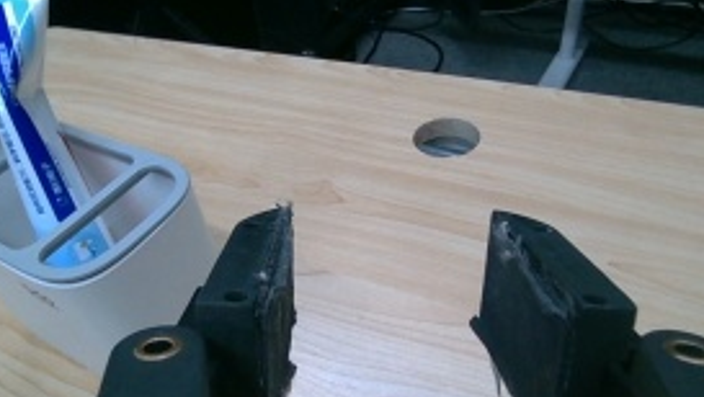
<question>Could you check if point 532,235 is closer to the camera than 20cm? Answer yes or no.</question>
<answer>Yes</answer>
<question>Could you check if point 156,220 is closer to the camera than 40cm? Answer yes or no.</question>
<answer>Yes</answer>
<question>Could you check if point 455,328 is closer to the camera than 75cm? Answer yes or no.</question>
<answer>Yes</answer>
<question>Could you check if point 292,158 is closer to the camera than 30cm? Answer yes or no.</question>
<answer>No</answer>
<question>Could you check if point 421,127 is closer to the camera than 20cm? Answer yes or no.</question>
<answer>No</answer>
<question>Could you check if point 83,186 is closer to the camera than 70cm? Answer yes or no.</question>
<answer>Yes</answer>
